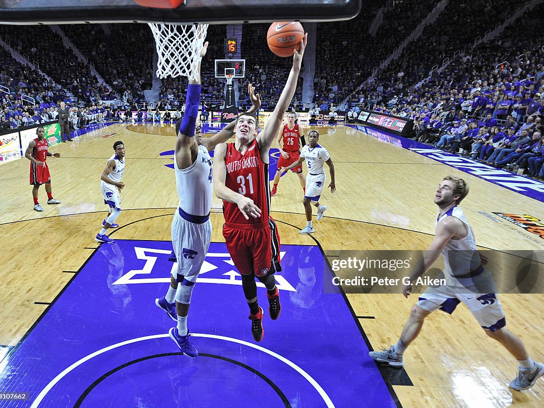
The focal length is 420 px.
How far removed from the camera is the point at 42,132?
8531 mm

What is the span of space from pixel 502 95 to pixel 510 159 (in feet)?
15.5

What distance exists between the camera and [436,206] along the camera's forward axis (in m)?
9.56

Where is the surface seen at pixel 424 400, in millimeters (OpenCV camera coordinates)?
(1353, 1738, 3707)

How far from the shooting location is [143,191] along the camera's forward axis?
33.9 ft

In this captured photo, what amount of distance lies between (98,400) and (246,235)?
1.89m

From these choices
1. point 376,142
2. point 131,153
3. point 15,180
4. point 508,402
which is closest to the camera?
point 508,402

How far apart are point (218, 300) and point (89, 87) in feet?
103

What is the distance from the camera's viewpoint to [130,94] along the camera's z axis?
33791 millimetres

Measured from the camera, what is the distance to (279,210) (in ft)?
30.2

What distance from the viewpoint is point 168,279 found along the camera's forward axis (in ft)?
19.0

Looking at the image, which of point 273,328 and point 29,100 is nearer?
point 273,328

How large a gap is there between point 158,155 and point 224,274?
1067 centimetres

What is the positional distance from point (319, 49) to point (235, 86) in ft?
28.5

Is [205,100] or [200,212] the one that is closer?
[200,212]

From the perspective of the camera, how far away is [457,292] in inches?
144

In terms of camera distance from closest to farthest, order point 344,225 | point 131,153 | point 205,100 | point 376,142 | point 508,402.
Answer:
1. point 508,402
2. point 344,225
3. point 131,153
4. point 376,142
5. point 205,100

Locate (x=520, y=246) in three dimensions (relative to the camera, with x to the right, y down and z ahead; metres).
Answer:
(4.32, 0.75, 7.30)

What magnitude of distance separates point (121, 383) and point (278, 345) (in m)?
1.57

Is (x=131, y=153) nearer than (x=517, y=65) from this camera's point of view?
Yes

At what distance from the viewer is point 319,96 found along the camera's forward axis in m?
34.8

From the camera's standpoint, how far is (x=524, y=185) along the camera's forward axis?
38.6 ft

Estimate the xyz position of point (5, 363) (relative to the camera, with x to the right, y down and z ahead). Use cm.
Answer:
(-255, 152, 396)
